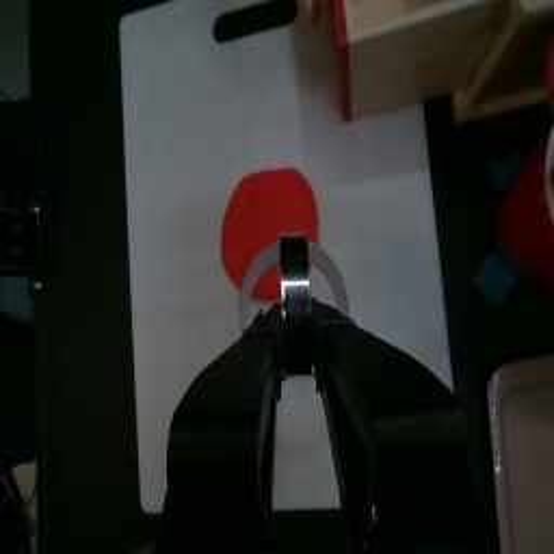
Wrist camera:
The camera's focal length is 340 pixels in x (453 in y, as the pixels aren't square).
Of pixel x=410, y=37 and the red dough located at x=271, y=217, the more remote from the camera is the red dough located at x=271, y=217.
Of pixel x=397, y=278 and pixel x=124, y=172, the more remote from the camera is pixel x=124, y=172.
Of pixel x=156, y=500 and pixel x=464, y=373, the more remote from the camera is pixel x=156, y=500.
The real-world distance between the red dough located at x=271, y=217 and pixel x=124, y=172 is approximately 0.156 meters.
Looking through the camera, pixel x=115, y=267 is about 0.328 meters away.
Between pixel x=410, y=37 and pixel x=397, y=278, the distance is 0.131 meters.
